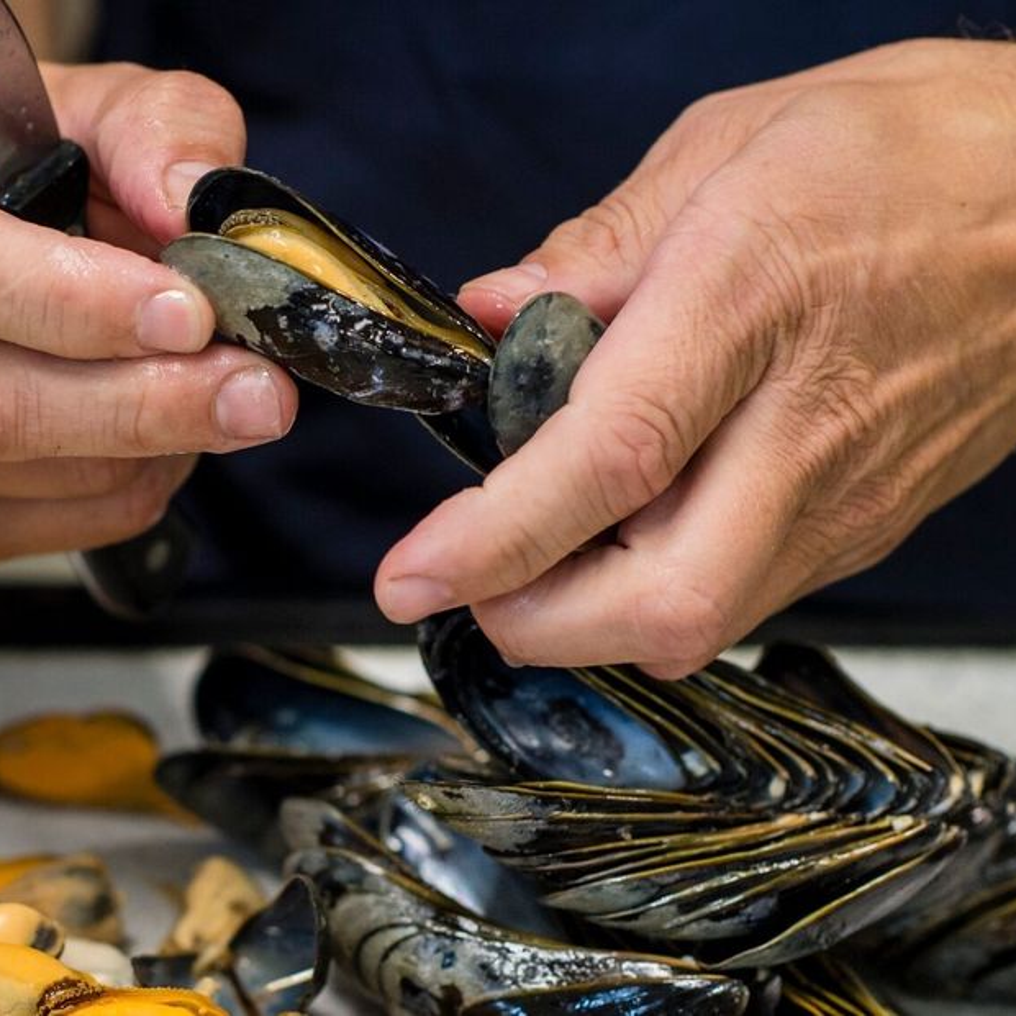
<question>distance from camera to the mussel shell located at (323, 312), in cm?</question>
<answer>47.3 centimetres</answer>
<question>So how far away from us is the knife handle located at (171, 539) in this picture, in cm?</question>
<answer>60.5 centimetres</answer>
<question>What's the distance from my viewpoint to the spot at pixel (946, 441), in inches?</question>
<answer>21.1 inches</answer>
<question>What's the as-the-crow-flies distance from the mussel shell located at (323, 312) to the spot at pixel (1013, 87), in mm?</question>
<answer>148 millimetres</answer>
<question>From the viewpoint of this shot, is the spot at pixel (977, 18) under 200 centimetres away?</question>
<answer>Yes</answer>
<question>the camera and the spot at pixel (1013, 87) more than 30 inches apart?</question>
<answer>No</answer>
